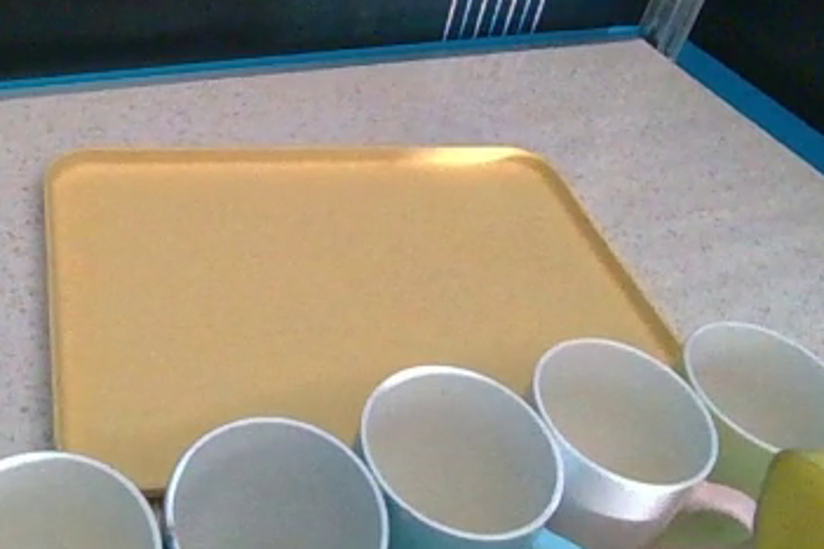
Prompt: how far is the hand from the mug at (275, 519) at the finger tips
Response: The gap is 30.7 cm.

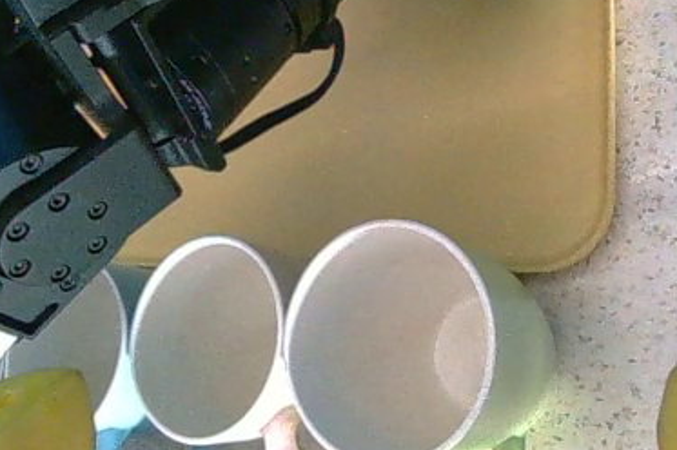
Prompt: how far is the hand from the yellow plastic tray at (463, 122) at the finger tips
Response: The gap is 27.7 cm.

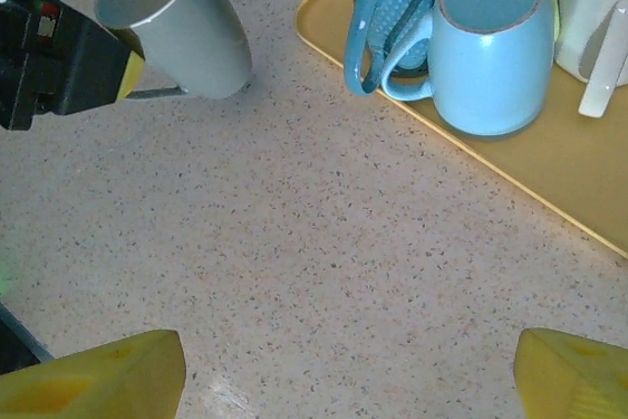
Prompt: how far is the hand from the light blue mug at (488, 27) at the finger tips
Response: The gap is 20.3 cm.

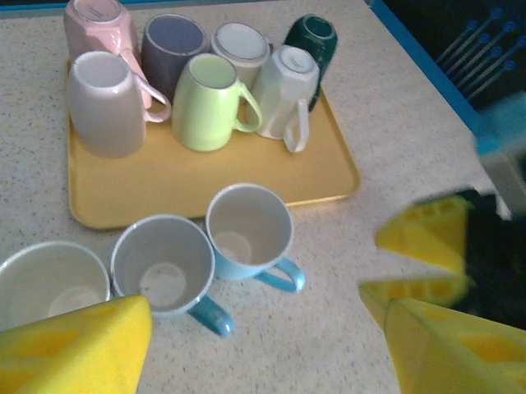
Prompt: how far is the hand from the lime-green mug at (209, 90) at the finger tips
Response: The gap is 30.2 cm.

